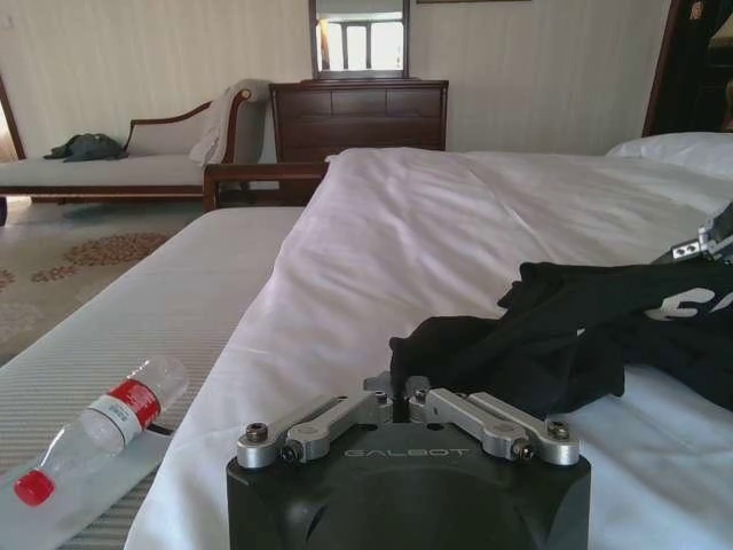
Q: What is the distance between the camera and the surface at (x=18, y=206) (m)? Format: JSON
A: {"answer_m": 3.53}
Q: The surface at (x=386, y=92) is how far from the surface at (x=275, y=190) (m)? Format: JSON
A: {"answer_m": 1.07}
Q: What is the distance between the camera and the surface at (x=354, y=31) (m)? Format: JSON
A: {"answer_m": 3.15}
Q: Camera distance of the surface at (x=138, y=173) (m)? Format: JSON
A: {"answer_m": 2.94}
Q: Can you tell if the surface at (x=92, y=317) is closer to the camera than the surface at (x=386, y=92)? Format: JSON
A: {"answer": true}
Q: What distance separates the surface at (x=354, y=31) from the surface at (x=92, y=317) (m)? Format: JSON
A: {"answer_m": 2.96}
